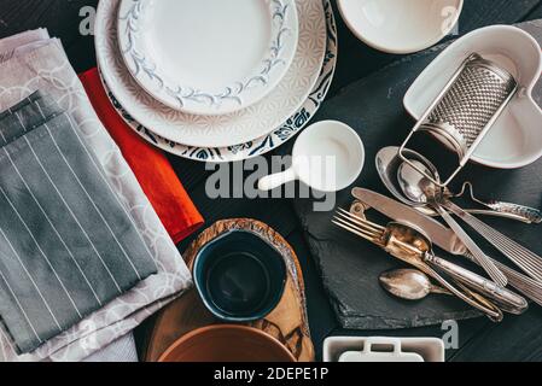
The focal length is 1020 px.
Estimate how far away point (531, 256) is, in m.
1.081
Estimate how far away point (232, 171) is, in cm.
110.8
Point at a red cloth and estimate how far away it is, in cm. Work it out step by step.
Pixel: (146, 165)
Edge pixels: (83, 72), (192, 232)
Span in pixels = sqrt((192 - 83)^2 + (232 - 72)^2) = 194 px
True span ≈ 20.1 cm
Distance = focal length * true span / span in pixels = 1020 * 20.1 / 194 = 105.7 cm
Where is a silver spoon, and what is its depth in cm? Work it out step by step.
Pixel: (392, 186)
Edge pixels: (377, 167), (536, 221)
Span in pixels = sqrt((536 - 377)^2 + (221 - 167)^2) = 168 px
True span ≈ 17.8 cm
Distance = focal length * true span / span in pixels = 1020 * 17.8 / 168 = 108.1 cm
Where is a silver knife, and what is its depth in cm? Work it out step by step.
Pixel: (442, 237)
Edge pixels: (355, 188), (541, 294)
Span in pixels = sqrt((541 - 355)^2 + (294 - 188)^2) = 214 px
True span ≈ 22.5 cm
Distance = focal length * true span / span in pixels = 1020 * 22.5 / 214 = 107.2 cm
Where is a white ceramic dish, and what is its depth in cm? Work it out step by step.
Pixel: (519, 111)
Edge pixels: (461, 37), (532, 162)
Span in pixels = sqrt((532 - 461)^2 + (162 - 37)^2) = 144 px
True span ≈ 15.0 cm
Distance = focal length * true span / span in pixels = 1020 * 15.0 / 144 = 106.2 cm
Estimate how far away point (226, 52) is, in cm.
107.5
